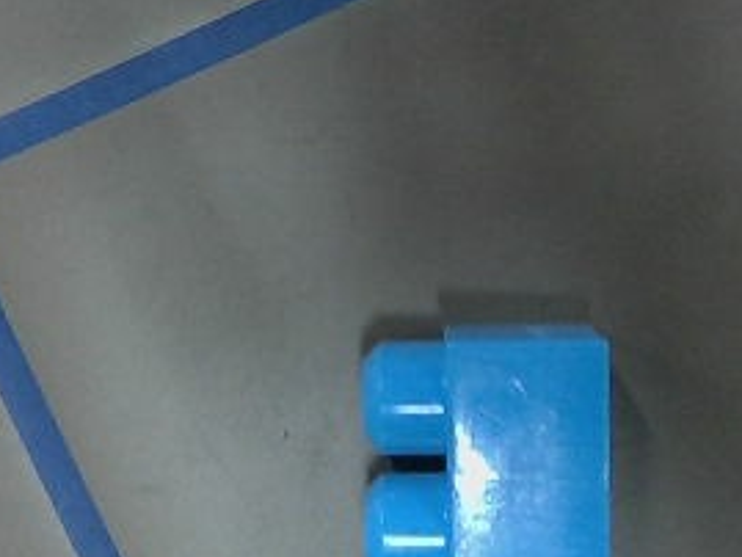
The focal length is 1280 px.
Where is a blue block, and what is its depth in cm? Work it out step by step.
Location: (506, 533)
Edges: (366, 536), (606, 534)
Apparent size = √((606 − 366)² + (536 − 534)²) = 240 px
Real size ≈ 5.7 cm
Depth = focal length × real size / apparent size = 1280 × 5.7 / 240 = 30.4 cm
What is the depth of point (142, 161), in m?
0.319
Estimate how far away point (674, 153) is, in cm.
32.1
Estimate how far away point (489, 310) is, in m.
0.323
